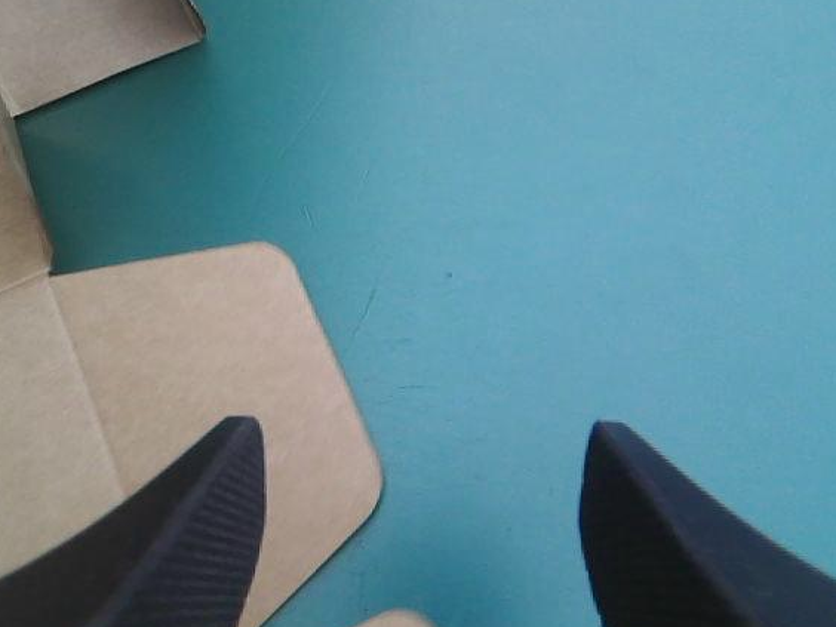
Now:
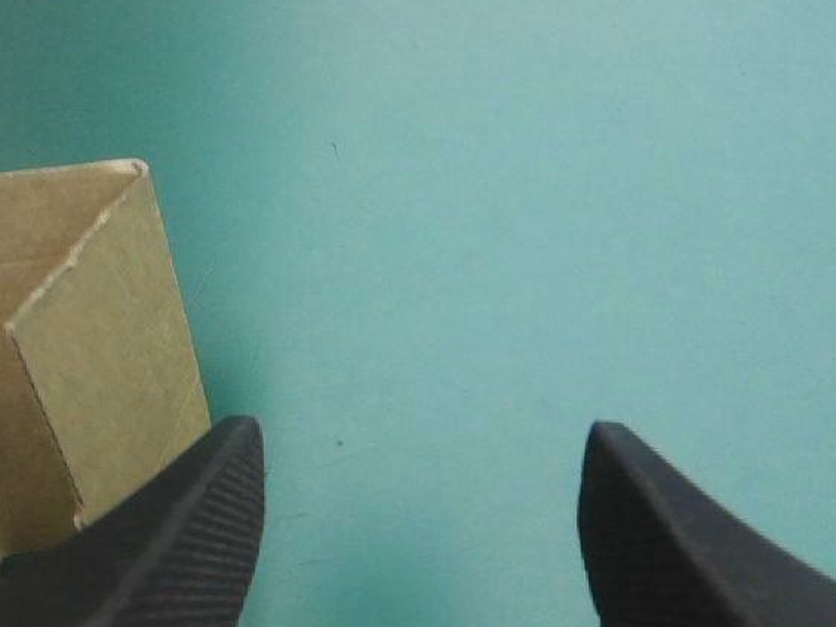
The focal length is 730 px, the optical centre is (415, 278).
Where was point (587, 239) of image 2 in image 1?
[738, 87]
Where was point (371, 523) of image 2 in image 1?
[478, 358]
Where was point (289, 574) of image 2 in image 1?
[388, 399]
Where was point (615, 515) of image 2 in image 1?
on the gripper
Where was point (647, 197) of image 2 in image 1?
[810, 47]
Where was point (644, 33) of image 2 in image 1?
out of view
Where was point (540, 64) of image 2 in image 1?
out of view
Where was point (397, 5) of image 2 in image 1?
out of view
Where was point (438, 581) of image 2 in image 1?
[547, 423]
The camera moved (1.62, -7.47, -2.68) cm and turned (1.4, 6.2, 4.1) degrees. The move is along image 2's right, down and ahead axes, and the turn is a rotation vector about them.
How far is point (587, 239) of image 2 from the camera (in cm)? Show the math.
Same point in image 1: (738, 87)
Lens distortion: small
With the camera's turn undone = (738, 87) rotated by (-1.4, -6.2, -4.1) degrees = (633, 94)
Disparity in y = 94 - 239 = -145 px
Pixels from centre = 94 - 278 = -184 px
Depth = (focal length · move down - pixels from centre · move ahead) / disparity = (730 · (-7.47) - (-184) · (-2.68)) / (-145) = (-5453.1 - 493.12) / (-145) = -5946.22 / (-145) = 41.0 cm
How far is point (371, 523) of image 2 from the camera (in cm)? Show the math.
Same point in image 1: (478, 358)
Lens distortion: small
With the camera's turn undone = (478, 358) rotated by (-1.4, -6.2, -4.1) degrees = (405, 374)
Disparity in y = 374 - 523 = -149 px
Pixels from centre = 374 - 278 = 96 px
Depth = (focal length · move down - pixels from centre · move ahead) / disparity = (730 · (-7.47) - 96 · (-2.68)) / (-149) = (-5453.1 - (-257.28)) / (-149) = -5195.82 / (-149) = 34.9 cm
